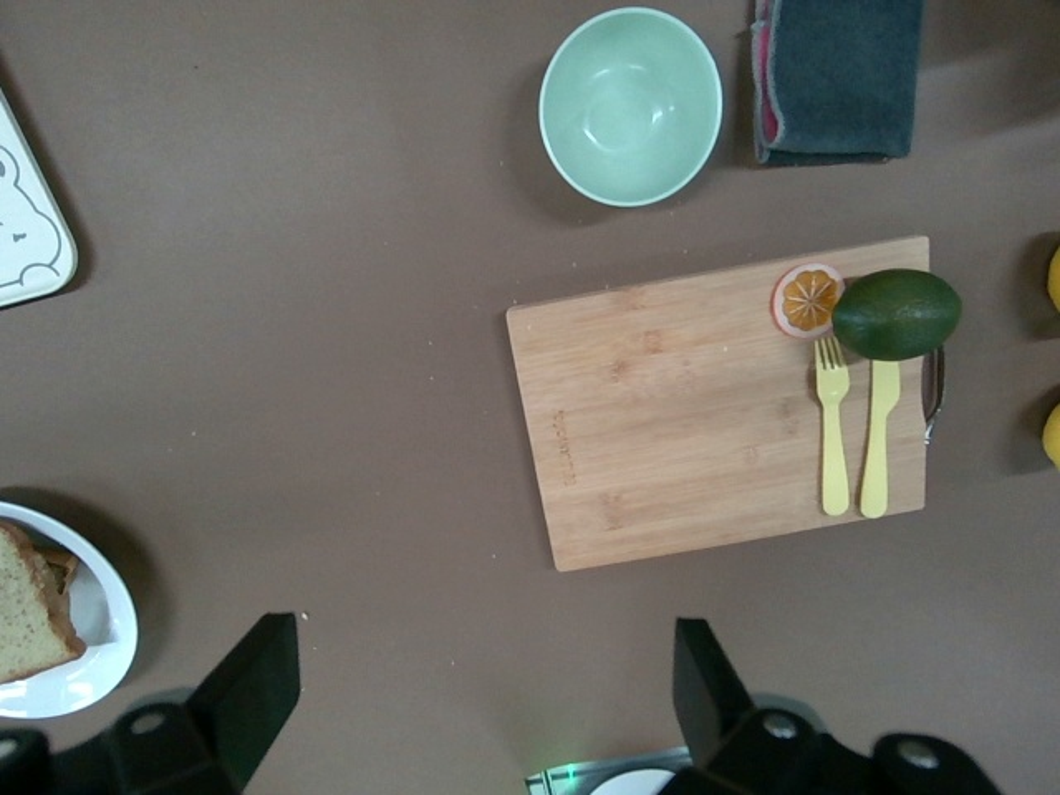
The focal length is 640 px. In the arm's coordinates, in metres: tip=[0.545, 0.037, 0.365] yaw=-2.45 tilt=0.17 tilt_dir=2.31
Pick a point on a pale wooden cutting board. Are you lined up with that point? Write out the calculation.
Pale wooden cutting board: pixel (671, 406)
Spot straight below the gripper: (511, 348)
Error right in the image ≈ 0.130 m
Error up in the image ≈ -0.050 m
Image right, in the arm's axes = (cos(yaw), sin(yaw)) = (cos(-2.45), sin(-2.45)) = (-0.770, -0.638)
Image up, in the arm's axes = (-sin(yaw), cos(yaw)) = (0.638, -0.770)
Move = error right × image right + error up × image up = 0.130 × (-0.770, -0.638) + (-0.050) × (0.638, -0.770) = (-0.132, -0.044) m
Goal = tip + move = (0.545, 0.037) + (-0.132, -0.044) = (0.413, -0.007) m
Distance to move = √((-0.132)² + (-0.044)²) = 0.139 m
Lined up (within 0.02 m)? 0.139 ≥ 0.02, so no
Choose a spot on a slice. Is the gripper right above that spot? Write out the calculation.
Slice: pixel (807, 290)
Spot straight below the gripper: (511, 348)
Error right in the image ≈ 0.228 m
Error up in the image ≈ 0.043 m
Image right, in the arm's axes = (cos(yaw), sin(yaw)) = (cos(-2.45), sin(-2.45)) = (-0.770, -0.638)
Image up, in the arm's axes = (-sin(yaw), cos(yaw)) = (0.638, -0.770)
Move = error right × image right + error up × image up = 0.228 × (-0.770, -0.638) + 0.043 × (0.638, -0.770) = (-0.148, -0.179) m
Goal = tip + move = (0.545, 0.037) + (-0.148, -0.179) = (0.397, -0.142) m
Distance to move = √((-0.148)² + (-0.179)²) = 0.232 m
Lined up (within 0.02 m)? 0.232 ≥ 0.02, so no
